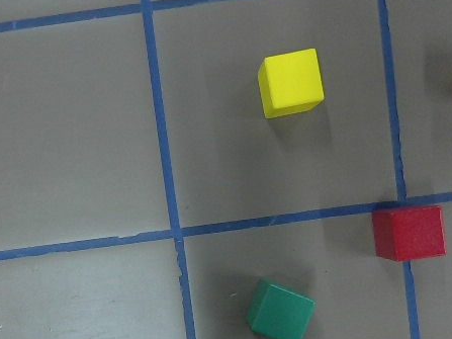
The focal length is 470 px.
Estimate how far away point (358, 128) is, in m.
0.493
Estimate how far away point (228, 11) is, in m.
0.487
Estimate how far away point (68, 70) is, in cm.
49.2
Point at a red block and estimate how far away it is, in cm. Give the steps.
Position in the image: (409, 234)
Opposite edges: (406, 207), (412, 259)
Span in pixels = √((412 − 406)² + (259 − 207)²) = 52 px
True span ≈ 5.1 cm
Distance from the camera = focal length × true span ÷ span in pixels = 470 × 5.1 ÷ 52 = 46.1 cm
